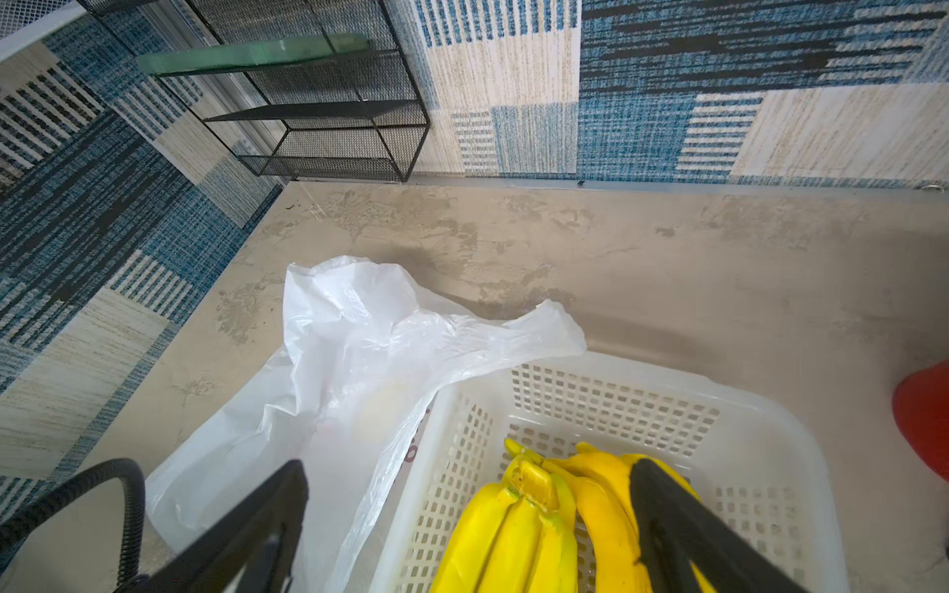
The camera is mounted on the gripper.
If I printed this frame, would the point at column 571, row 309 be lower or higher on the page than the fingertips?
higher
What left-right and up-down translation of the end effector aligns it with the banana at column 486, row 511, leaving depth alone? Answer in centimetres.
1.2 cm to the right, 17.8 cm down
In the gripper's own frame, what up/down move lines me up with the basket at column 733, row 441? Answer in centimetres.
12.7 cm down
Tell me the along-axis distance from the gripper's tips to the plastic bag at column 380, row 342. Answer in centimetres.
25.1 cm
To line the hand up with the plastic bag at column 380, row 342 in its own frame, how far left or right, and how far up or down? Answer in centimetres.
10.3 cm to the left, 12.6 cm down
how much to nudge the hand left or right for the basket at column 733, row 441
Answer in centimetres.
20.7 cm to the right
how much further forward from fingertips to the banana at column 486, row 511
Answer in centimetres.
10.4 cm
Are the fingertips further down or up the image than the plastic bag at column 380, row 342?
down
